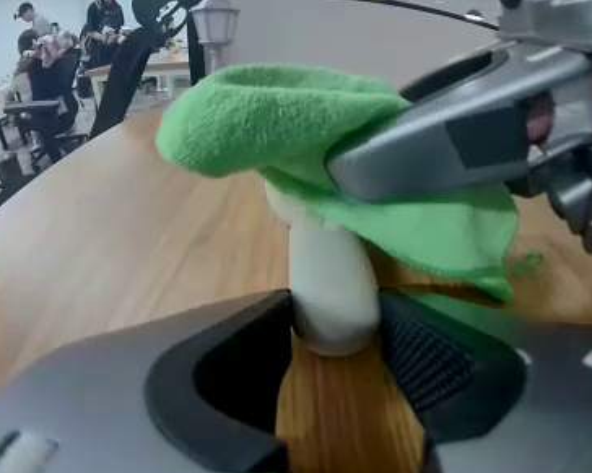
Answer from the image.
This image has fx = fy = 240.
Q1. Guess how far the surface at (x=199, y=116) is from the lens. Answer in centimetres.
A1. 8.9 cm

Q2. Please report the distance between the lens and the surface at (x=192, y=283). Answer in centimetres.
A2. 14.0 cm

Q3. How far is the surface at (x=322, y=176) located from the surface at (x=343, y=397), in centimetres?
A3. 10.0 cm

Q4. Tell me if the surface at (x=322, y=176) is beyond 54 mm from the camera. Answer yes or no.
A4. yes

